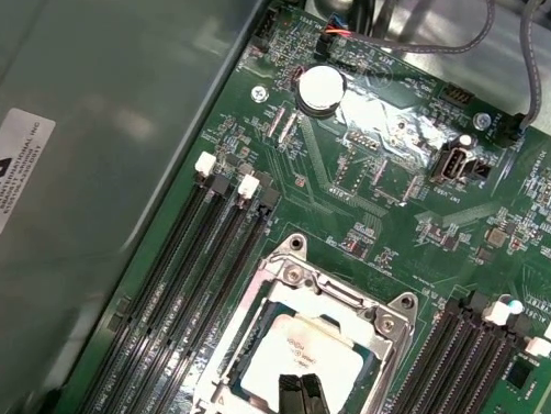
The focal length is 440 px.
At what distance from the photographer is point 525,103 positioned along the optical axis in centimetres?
21.0

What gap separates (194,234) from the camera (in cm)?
19.3

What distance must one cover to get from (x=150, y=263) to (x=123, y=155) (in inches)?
2.72

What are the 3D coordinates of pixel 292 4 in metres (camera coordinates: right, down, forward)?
(0.008, -0.093, 0.201)

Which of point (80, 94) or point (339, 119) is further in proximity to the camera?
point (339, 119)

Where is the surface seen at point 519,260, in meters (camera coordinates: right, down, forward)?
(0.109, 0.024, 0.194)

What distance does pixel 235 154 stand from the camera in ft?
0.652

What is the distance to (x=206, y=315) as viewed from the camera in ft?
0.634

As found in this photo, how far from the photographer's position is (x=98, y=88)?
10.9 cm

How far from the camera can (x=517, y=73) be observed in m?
0.211

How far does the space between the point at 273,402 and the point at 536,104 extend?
0.583ft

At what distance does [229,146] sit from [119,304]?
0.288 feet

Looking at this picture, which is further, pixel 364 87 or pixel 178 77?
pixel 364 87

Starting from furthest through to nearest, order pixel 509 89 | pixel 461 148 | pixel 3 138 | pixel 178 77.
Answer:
pixel 509 89 → pixel 461 148 → pixel 178 77 → pixel 3 138

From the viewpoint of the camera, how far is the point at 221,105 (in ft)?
0.656

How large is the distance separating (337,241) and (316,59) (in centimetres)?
8.3

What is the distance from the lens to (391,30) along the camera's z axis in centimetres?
21.6

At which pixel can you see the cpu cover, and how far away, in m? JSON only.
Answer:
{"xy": [392, 322], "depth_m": 0.187}
